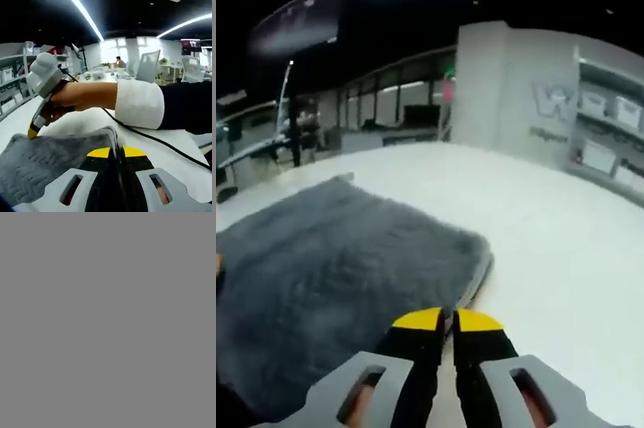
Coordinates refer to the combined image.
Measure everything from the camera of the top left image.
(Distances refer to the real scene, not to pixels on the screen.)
The segment joining the point at (147, 85) and the point at (99, 138) has a length of 137 mm.
Seen from the camera, of the grey fluffy towel located at (46, 163) and the white table located at (166, 154) the further one is the grey fluffy towel.
The distance from the camera to the point at (149, 107) is 155 mm.
